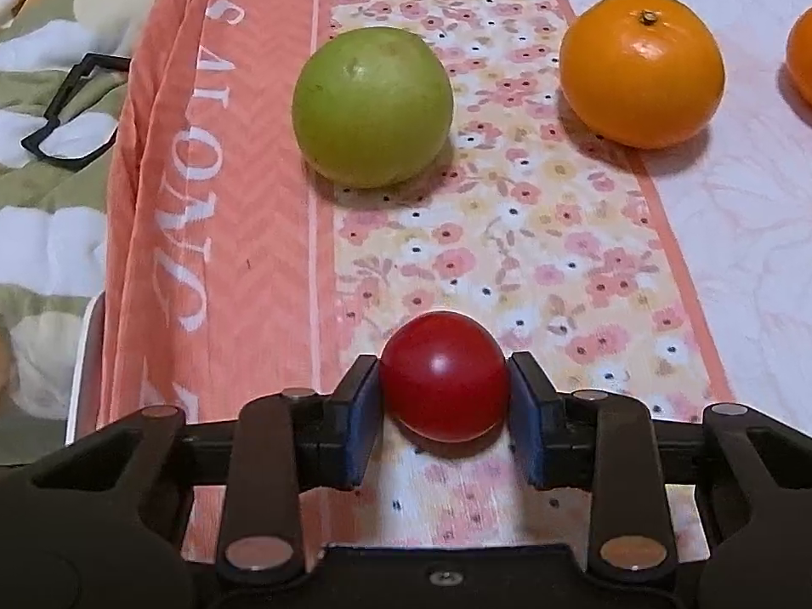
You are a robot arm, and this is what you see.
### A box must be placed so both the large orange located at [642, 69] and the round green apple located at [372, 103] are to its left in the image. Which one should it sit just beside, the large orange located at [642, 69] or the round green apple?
the large orange

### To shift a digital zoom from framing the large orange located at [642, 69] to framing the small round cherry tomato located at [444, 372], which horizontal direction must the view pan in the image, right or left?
left

